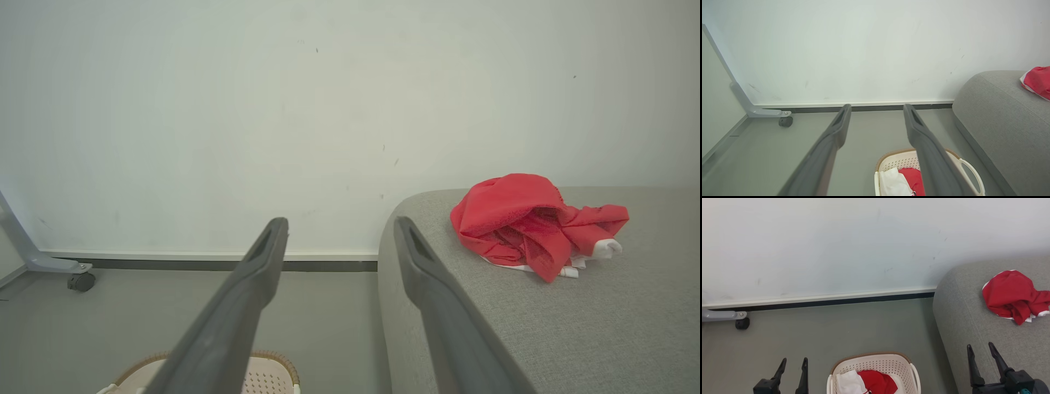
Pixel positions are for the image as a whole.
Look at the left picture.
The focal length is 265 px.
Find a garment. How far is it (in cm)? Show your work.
Location: (525, 221)
Opposite edges: (523, 270), (552, 183)
Span in pixels = sqrt((552 - 523)**2 + (270 - 183)**2) = 92 px
Actual span ~ 10.9 cm
Depth = focal length * actual span / span in pixels = 265 * 10.9 / 92 = 31.4 cm
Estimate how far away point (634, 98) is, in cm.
56.0
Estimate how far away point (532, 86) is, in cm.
56.3
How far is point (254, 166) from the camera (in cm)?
66.9
